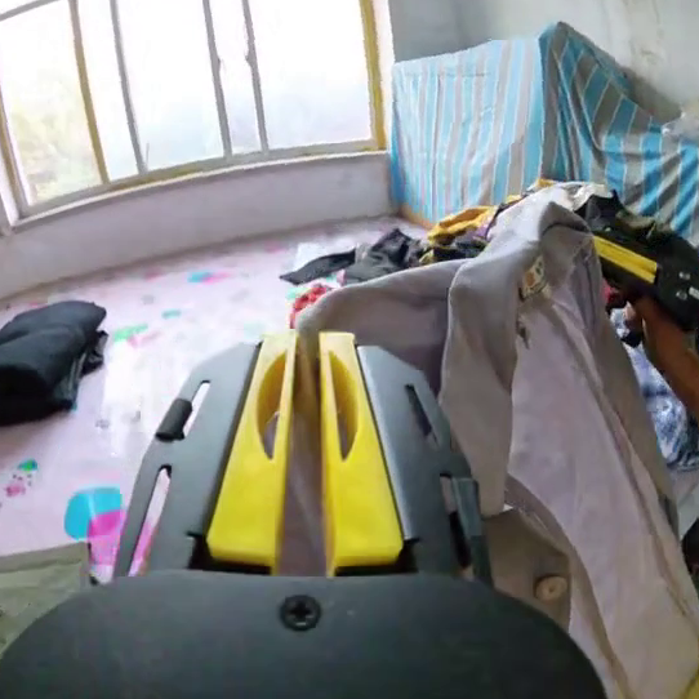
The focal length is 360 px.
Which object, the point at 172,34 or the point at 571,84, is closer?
the point at 571,84

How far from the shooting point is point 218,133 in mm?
1916

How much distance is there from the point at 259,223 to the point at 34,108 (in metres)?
1.642

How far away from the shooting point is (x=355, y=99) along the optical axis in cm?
215.8

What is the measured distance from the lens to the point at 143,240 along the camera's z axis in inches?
72.48

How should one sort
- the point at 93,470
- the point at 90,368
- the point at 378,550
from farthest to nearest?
the point at 90,368
the point at 93,470
the point at 378,550

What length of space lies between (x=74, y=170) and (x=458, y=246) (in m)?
2.190

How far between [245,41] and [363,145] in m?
1.039

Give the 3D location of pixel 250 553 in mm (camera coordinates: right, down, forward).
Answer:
(-17, 39, 61)

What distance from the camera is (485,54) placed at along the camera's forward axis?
4.236 ft

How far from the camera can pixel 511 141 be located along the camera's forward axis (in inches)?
51.70

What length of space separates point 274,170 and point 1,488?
6.629 feet

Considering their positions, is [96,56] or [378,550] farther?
[96,56]

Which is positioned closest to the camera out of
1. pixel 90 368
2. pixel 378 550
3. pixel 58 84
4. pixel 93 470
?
pixel 378 550

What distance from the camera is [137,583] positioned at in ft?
0.149

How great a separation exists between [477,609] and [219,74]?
2.524m

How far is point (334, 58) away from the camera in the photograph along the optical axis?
1.959 metres

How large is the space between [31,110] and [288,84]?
163.8 cm

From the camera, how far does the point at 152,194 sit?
5.719 feet

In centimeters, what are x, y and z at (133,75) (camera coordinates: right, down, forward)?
(-121.2, -163.4, 151.9)

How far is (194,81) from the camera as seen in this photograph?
169.6 centimetres

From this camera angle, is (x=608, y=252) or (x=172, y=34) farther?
(x=172, y=34)

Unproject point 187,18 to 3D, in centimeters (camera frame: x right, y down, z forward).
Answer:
(-88.0, -198.9, 147.4)
